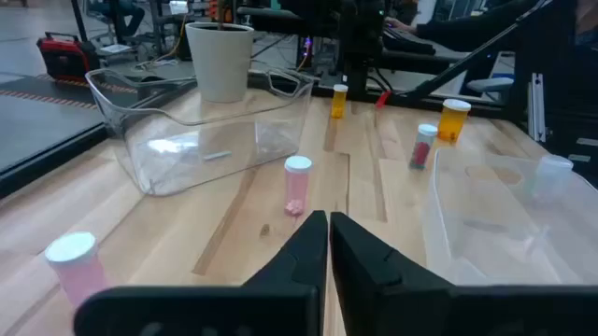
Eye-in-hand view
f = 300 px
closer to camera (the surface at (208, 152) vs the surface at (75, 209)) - The surface at (75, 209)
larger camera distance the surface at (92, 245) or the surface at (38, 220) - The surface at (38, 220)
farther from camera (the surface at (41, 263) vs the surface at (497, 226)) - The surface at (497, 226)
